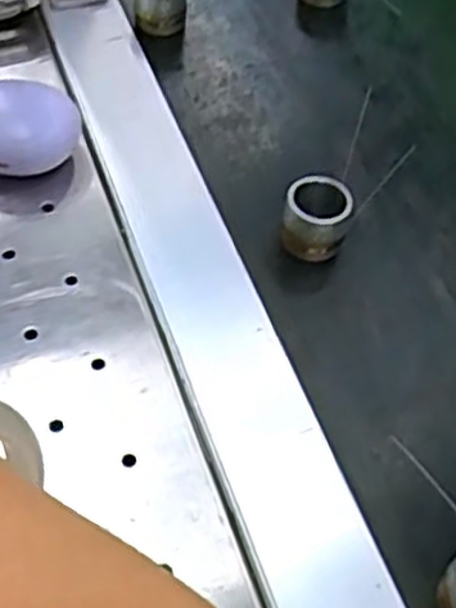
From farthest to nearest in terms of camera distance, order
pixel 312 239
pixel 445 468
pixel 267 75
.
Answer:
pixel 267 75 → pixel 312 239 → pixel 445 468

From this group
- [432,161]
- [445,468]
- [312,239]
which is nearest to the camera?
[445,468]

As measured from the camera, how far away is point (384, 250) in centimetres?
35.2

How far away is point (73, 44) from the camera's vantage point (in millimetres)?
429

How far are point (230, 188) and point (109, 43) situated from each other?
4.49 inches

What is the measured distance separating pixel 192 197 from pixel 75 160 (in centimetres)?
9.5

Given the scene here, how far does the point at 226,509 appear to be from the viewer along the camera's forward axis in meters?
0.278

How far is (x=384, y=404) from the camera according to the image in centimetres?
30.9

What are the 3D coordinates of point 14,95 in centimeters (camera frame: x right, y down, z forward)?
(-9.0, -8.7, 36.2)

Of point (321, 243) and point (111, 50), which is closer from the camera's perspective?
point (321, 243)

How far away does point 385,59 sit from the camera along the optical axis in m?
0.422

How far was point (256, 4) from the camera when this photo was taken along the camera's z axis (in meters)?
0.446

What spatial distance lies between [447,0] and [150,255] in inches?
8.02

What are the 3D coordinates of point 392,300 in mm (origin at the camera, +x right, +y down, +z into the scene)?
(63, -1, 340)

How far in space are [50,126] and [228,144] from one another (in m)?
0.078

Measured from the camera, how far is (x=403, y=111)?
399mm

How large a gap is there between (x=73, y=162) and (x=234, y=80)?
0.094 meters

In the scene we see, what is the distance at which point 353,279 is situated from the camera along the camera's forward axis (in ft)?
1.131

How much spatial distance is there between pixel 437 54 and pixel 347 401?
206mm

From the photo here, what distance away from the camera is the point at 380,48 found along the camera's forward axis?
0.428m

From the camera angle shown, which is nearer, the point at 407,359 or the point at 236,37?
the point at 407,359

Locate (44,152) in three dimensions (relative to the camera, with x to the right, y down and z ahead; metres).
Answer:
(-0.076, -0.063, 0.357)

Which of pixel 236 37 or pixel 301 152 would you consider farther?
pixel 236 37
